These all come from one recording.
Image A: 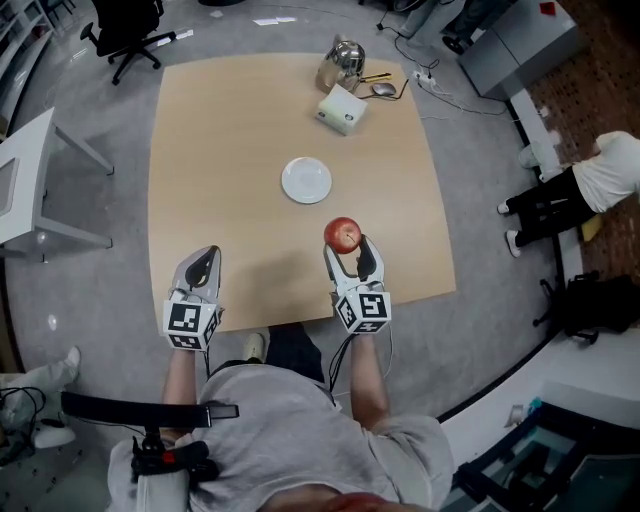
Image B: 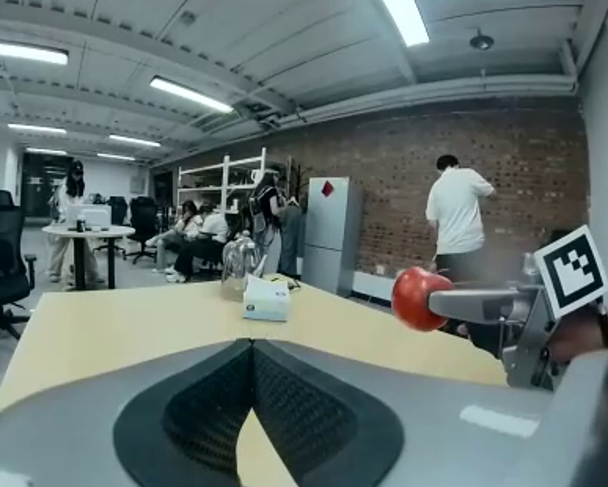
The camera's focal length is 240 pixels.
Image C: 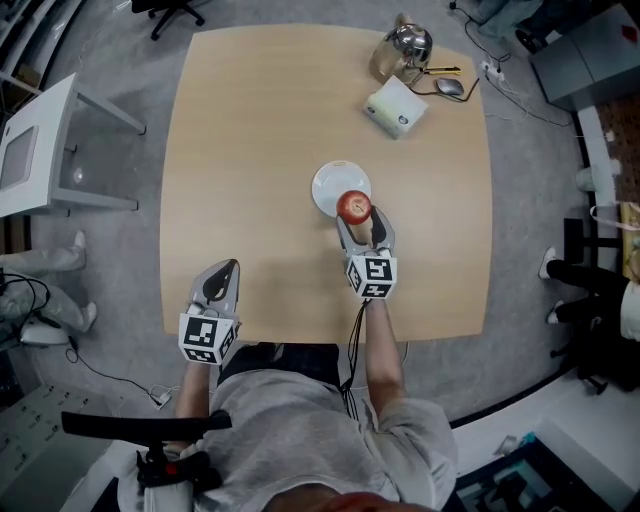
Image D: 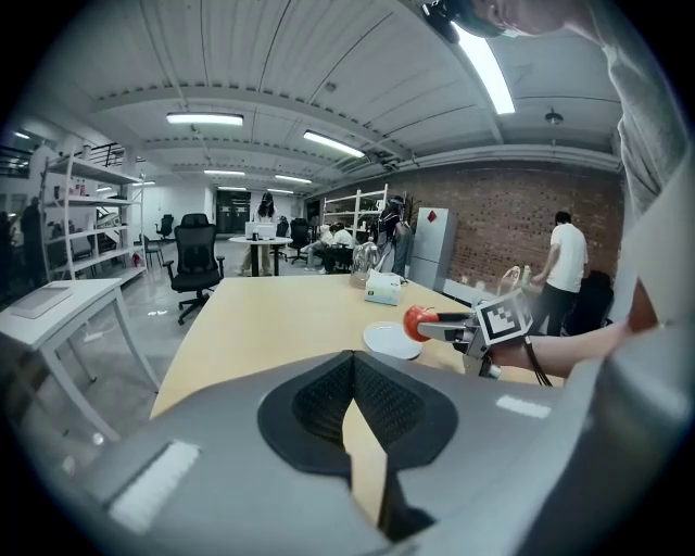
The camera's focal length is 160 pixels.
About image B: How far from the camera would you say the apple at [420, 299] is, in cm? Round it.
roughly 26 centimeters
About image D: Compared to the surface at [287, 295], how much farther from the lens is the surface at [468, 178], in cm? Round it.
roughly 160 centimeters
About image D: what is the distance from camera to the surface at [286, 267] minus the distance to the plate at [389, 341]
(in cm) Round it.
roughly 307 centimeters
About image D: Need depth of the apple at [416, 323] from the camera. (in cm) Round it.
roughly 31 centimeters
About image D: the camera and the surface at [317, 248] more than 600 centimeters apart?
no
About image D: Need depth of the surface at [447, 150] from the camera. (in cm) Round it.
roughly 239 centimeters
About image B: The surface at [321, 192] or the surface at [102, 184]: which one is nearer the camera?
the surface at [321, 192]
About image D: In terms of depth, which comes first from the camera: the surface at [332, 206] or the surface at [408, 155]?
the surface at [408, 155]
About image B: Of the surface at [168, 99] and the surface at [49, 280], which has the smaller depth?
the surface at [49, 280]
